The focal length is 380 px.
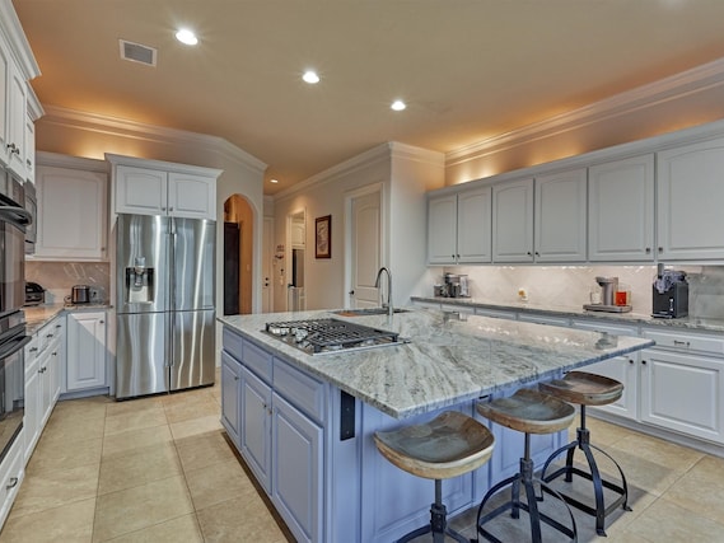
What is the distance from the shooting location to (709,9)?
86.0 inches

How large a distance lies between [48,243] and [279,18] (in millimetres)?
2993

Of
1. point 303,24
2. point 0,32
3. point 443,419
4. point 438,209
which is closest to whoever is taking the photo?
point 443,419

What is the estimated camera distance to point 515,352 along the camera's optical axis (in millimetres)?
1669

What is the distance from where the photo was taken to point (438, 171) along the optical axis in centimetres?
509

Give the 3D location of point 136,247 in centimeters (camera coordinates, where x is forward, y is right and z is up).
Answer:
(358, -209, 22)

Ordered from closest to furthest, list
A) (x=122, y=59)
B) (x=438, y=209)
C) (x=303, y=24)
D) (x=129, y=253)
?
(x=303, y=24)
(x=122, y=59)
(x=129, y=253)
(x=438, y=209)

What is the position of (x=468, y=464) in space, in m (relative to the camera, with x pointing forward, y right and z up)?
(1.21, 0.34, -0.62)

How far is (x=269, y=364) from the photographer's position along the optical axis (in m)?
1.91

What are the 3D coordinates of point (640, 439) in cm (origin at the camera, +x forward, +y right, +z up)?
(276, 205, -123)

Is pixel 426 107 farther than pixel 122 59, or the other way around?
pixel 426 107

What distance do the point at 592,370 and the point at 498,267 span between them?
5.25 feet

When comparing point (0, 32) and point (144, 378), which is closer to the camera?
point (0, 32)

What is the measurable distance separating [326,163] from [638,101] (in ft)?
12.1

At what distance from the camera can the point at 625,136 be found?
3315mm

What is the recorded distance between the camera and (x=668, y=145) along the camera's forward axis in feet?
9.10

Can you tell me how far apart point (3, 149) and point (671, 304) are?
4219mm

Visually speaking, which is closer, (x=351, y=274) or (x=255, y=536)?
(x=255, y=536)

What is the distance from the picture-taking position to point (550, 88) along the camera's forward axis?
3.18 m

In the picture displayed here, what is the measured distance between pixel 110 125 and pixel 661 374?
544cm

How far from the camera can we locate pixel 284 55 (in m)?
2.75

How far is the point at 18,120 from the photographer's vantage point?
7.24 ft

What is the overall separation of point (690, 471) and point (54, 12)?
15.7 feet
